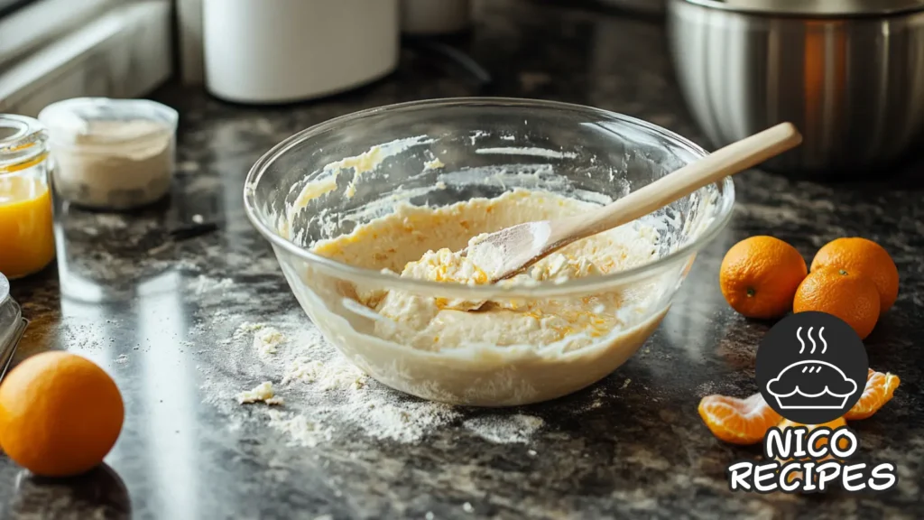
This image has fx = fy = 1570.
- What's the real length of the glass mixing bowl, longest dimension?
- About 29.5 cm.
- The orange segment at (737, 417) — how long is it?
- Somewhere around 4.4 cm.
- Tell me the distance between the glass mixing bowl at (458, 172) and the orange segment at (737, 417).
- Approximately 30.1 cm.
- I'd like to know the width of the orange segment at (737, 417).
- 2.5 cm wide.
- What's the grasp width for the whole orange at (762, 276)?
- 5.5 cm
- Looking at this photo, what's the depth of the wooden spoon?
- Its depth is about 91.4 cm.
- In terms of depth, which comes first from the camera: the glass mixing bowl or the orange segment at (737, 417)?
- Closer: the orange segment
